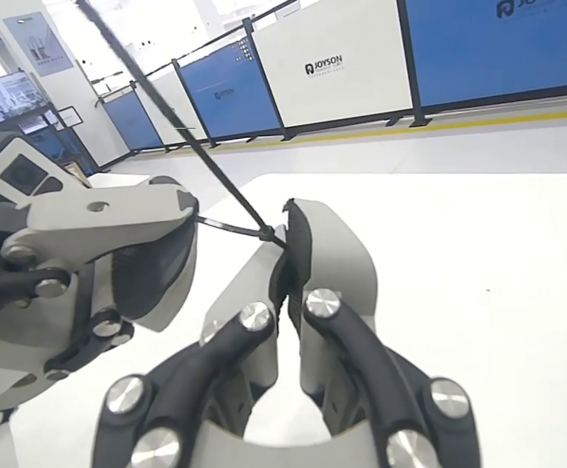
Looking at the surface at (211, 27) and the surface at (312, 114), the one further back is the surface at (211, 27).
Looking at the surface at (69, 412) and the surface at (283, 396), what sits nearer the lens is the surface at (283, 396).
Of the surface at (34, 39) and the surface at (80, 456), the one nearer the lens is the surface at (80, 456).
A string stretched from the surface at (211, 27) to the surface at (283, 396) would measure 6.08 m.
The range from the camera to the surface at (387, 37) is 2.20 m.
